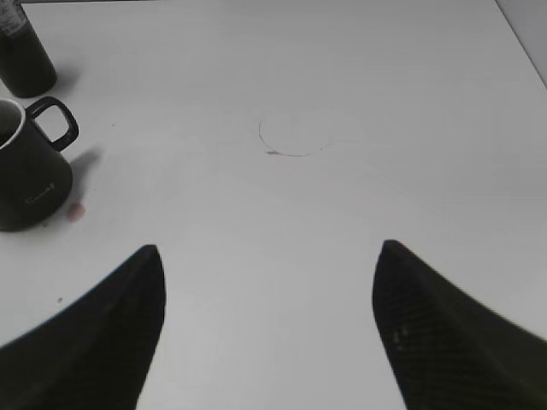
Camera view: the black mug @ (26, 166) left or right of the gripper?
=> Left.
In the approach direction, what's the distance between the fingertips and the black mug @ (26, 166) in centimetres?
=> 22.8 cm.
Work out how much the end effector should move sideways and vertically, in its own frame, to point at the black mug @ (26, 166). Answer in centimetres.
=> Left 19.5 cm, then down 5.2 cm.
